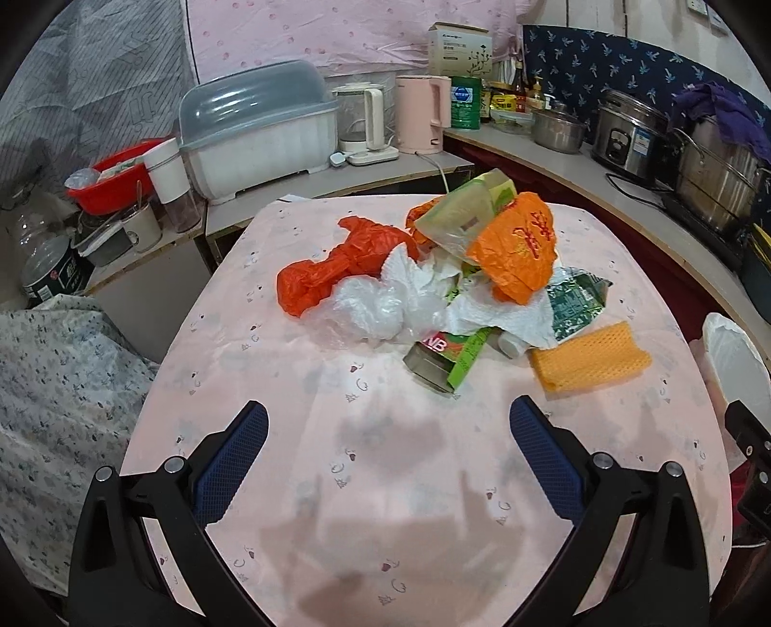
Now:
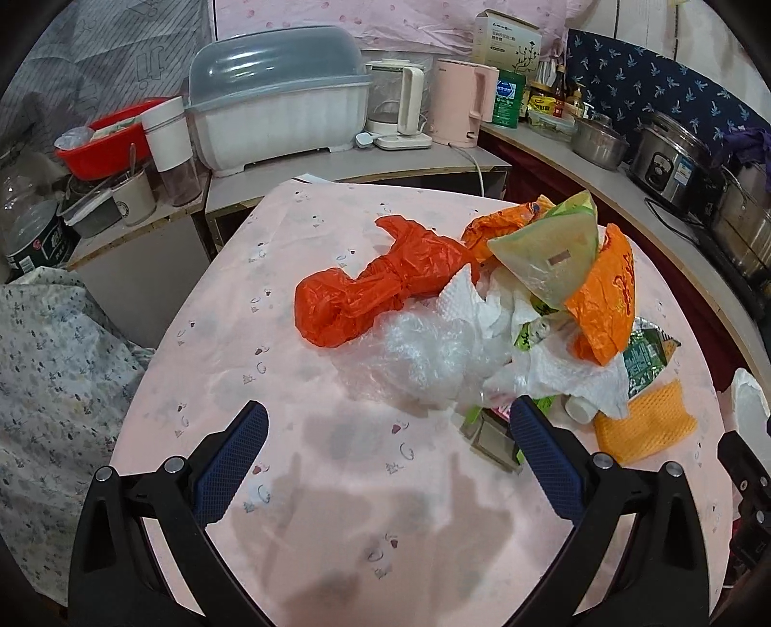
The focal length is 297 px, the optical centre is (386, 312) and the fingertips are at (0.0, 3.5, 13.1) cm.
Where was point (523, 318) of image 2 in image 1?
[445, 274]
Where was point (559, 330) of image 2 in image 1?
[486, 283]
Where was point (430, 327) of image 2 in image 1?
[366, 285]
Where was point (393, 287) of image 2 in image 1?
[342, 263]
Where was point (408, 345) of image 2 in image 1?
[350, 298]
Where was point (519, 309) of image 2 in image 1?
[444, 270]
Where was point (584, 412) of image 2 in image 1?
[514, 346]
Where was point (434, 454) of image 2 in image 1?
[383, 385]
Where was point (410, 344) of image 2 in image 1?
[352, 298]
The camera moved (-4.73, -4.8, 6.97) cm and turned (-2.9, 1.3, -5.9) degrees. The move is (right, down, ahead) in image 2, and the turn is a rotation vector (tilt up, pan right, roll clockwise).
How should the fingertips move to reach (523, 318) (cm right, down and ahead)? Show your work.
Same point in image 1: (445, 274)
Lens distortion: too large to triangulate
Depth ~ 21.4 cm
Right of the camera ~ 10.6 cm
Down from the camera ~ 0.4 cm
Offset = (right, down, depth) - fingertips = (10.6, 0.4, 21.4) - (0.0, 3.5, 13.1) = (10.6, -3.1, 8.3) cm
Between the fingers? no
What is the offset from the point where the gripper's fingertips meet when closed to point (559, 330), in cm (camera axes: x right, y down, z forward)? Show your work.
Same point in image 1: (486, 283)
Lens distortion: too large to triangulate
Depth ~ 20.5 cm
Right of the camera ~ 13.6 cm
Down from the camera ~ 1.4 cm
Offset = (right, down, depth) - fingertips = (13.6, 1.4, 20.5) - (0.0, 3.5, 13.1) = (13.6, -2.1, 7.4) cm
Between the fingers? no
